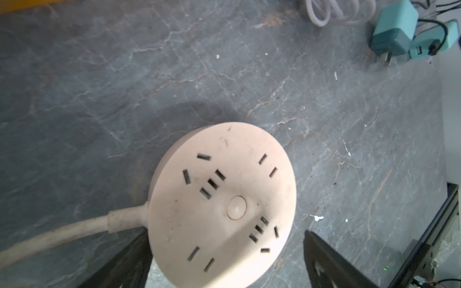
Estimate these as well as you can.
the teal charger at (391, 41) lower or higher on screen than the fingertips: higher
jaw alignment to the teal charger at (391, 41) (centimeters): right 20, up 11
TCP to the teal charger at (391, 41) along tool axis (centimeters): 16
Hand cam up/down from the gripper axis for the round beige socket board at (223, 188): up
